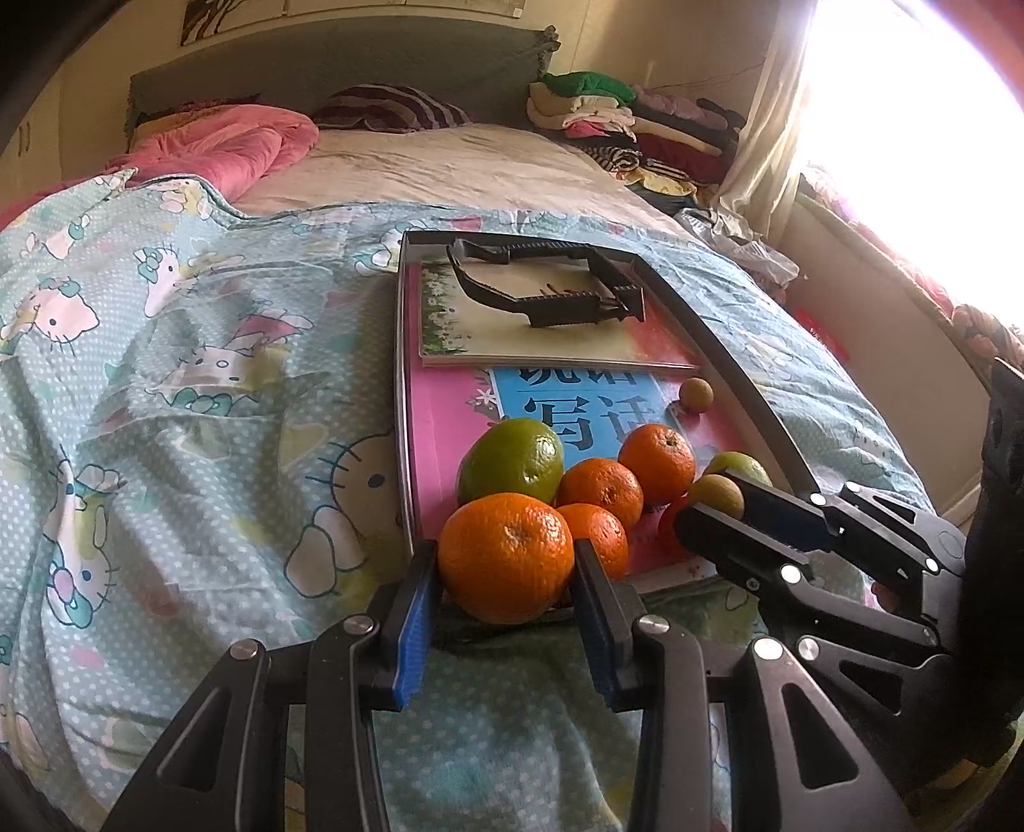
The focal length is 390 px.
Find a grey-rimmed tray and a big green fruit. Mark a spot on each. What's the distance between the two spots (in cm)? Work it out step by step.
Grey-rimmed tray: at (402, 409), depth ≈ 16.6 cm
Big green fruit: at (512, 460), depth ≈ 14.4 cm
Offset in the image plane ≈ 5.2 cm
Depth offset = 16.6 - 14.4 = 2.2 cm
Distance = sqrt(offset in the image plane^2 + depth offset^2) = sqrt(5.2^2 + 2.2^2) = 5.6 cm
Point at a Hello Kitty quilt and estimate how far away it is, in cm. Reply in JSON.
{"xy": [191, 397], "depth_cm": 17.3}
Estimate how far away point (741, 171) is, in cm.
119.0
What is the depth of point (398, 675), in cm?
6.8
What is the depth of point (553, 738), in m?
0.118
